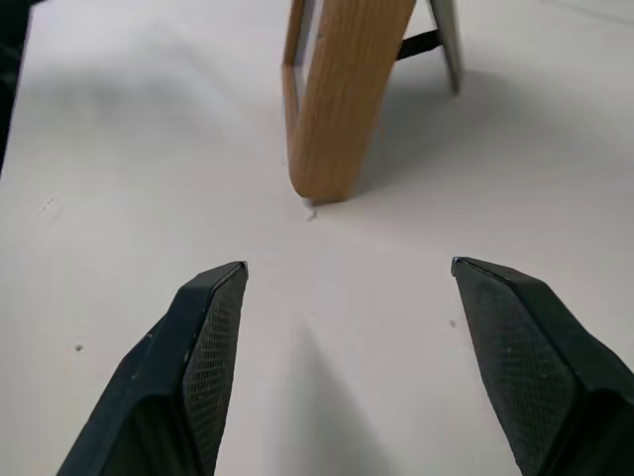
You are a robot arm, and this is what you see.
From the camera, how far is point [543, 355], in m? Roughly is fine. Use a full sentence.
From where the picture was taken, point [543, 355] is about 0.06 m away.
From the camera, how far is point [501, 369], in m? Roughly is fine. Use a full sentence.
From where the picture was taken, point [501, 369] is about 0.08 m away.
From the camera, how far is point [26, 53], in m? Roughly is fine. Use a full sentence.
From where the picture was taken, point [26, 53] is about 0.44 m away.
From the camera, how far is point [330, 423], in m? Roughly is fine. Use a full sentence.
From where the picture was taken, point [330, 423] is about 0.12 m away.
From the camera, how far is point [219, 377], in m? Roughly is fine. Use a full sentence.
From where the picture was taken, point [219, 377] is about 0.07 m away.
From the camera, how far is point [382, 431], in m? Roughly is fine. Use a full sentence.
From where the picture was taken, point [382, 431] is about 0.11 m away.
